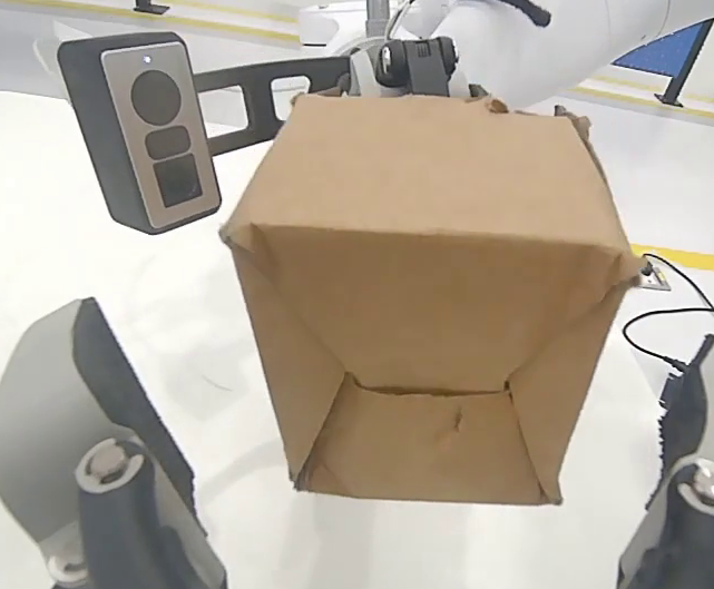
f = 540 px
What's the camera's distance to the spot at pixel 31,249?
The depth is 0.385 m.
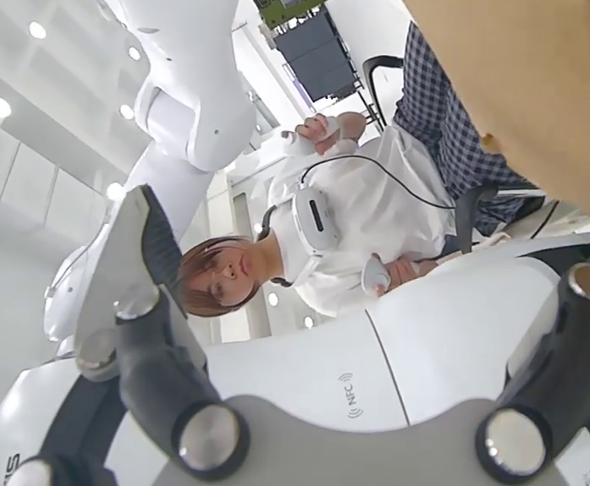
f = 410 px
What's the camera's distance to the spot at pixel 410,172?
The depth is 0.843 m.
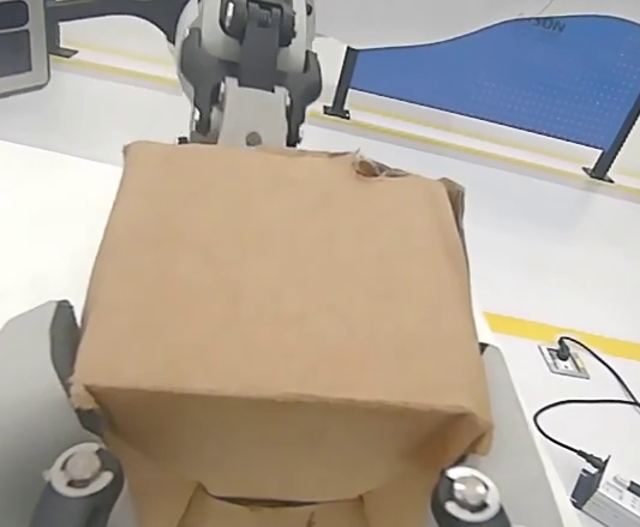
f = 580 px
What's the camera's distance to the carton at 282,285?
The depth is 0.104 m.
